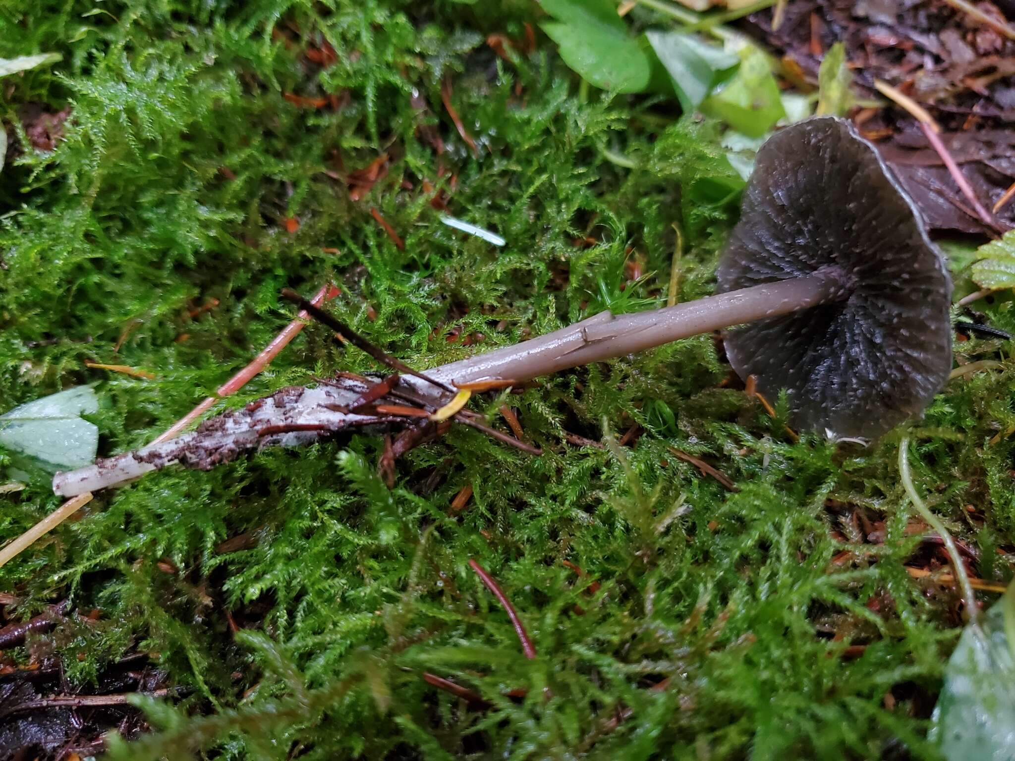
Depth reading at the brown dried stem at x=506, y=608, in centimeters?

8.0

i need the depth for the mushroom stem at x=497, y=364
(in centimeters)

9.2

How far away from the viewer does the twig at x=177, y=426 sit, in centimeters?

9.6

Quick one: depth of pixel x=56, y=625, in centimeters?

8.7

What's the depth of pixel x=121, y=207 in this frame, in centimeters?

10.8

whether pixel x=469, y=445 is farther from the viewer than pixel x=703, y=156

Nope.

Between pixel x=703, y=156 and the mushroom stem at x=497, y=364, how far is it, in centimeters?

5.1

